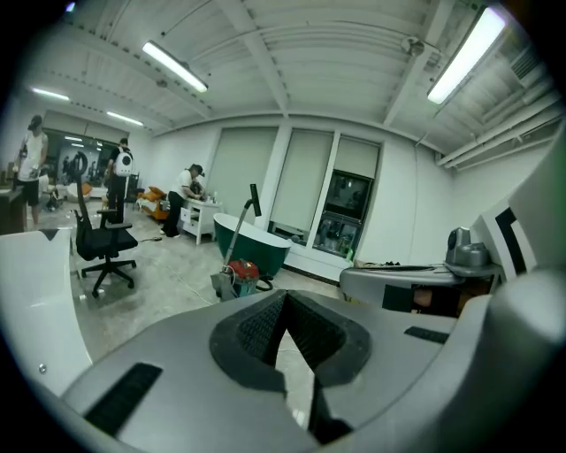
distance camera to the vacuum cleaner at x=246, y=271 (m)	1.10
far object point x=393, y=149 vs point x=271, y=103	point x=271, y=103
Distance (point x=393, y=149, the vacuum cleaner at x=246, y=271) (m)	2.71
point x=324, y=153 camera range (m)	2.14
point x=375, y=169 depth estimate (m)	1.95
